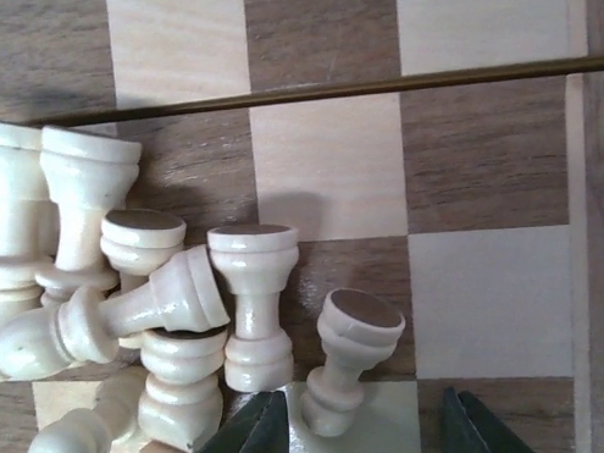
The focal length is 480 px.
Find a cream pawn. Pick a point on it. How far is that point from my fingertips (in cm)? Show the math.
Where the fingertips would meet: pixel (364, 421), depth: about 9.5 cm
Cream pawn: pixel (45, 340), depth: about 8.1 cm
Forward = object depth - fingertip depth = 8.1 - 9.5 = -1.4 cm
Right of the fingertips: about -5.5 cm
Down from the fingertips: about -1.9 cm
Total distance = sqrt(forward^2 + right^2 + down^2) = sqrt((-1.4)^2 + (-5.5)^2 + (-1.9)^2) = 6.0 cm
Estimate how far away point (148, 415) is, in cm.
9.3
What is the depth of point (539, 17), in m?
0.087
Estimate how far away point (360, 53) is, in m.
0.093
